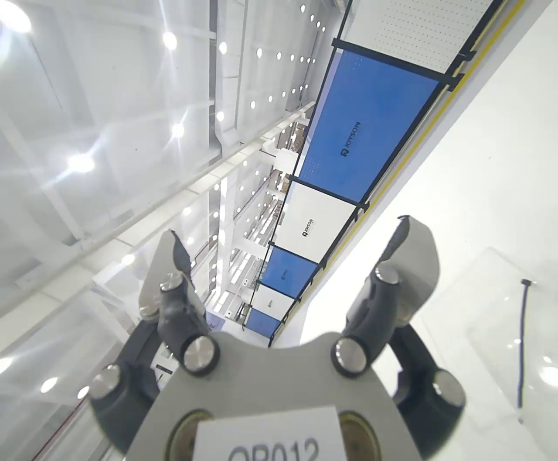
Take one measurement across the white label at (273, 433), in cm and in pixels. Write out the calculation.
Actual size ≈ 3.3 cm
Opposite edges: (196, 433), (341, 433)
Apparent size = 341 − 196 = 145 px
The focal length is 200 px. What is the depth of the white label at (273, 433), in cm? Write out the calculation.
Distance from the camera = focal length × actual size ÷ apparent size = 200 × 3.3 ÷ 145 = 4.6 cm
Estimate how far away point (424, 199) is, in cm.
35.4
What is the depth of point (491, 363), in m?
0.163
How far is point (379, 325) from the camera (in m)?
0.066
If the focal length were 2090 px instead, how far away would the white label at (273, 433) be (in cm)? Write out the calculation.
Distance from the camera = focal length × actual size ÷ apparent size = 2090 × 3.3 ÷ 145 = 47.6 cm
